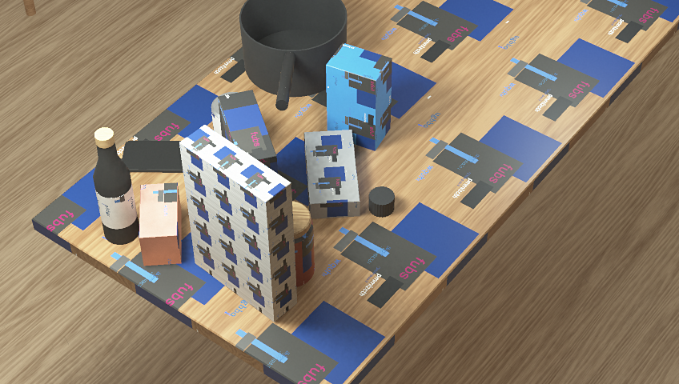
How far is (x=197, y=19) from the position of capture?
3.864m

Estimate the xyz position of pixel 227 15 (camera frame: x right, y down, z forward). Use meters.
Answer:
(-0.318, -0.499, 3.875)

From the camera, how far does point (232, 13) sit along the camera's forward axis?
3882 mm

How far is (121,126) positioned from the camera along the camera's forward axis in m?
3.566

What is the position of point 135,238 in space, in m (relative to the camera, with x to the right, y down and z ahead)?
(-0.344, 0.078, 2.317)

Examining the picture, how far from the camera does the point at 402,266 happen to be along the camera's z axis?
2.272 metres

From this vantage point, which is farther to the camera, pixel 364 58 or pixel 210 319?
pixel 364 58

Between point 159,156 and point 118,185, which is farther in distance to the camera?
point 159,156

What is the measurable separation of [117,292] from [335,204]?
102.2 cm

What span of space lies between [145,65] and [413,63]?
130.1cm

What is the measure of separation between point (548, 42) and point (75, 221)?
975 mm

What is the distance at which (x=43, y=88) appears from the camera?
12.044 feet

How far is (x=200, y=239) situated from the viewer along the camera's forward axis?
2213 mm

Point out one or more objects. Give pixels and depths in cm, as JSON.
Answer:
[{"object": "cap", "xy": [381, 202], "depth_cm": 233.0}]

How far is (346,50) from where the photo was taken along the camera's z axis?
94.10 inches

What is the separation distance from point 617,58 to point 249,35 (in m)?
0.706

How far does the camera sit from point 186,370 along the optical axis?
3.029 meters

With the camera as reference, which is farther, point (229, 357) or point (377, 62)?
point (229, 357)
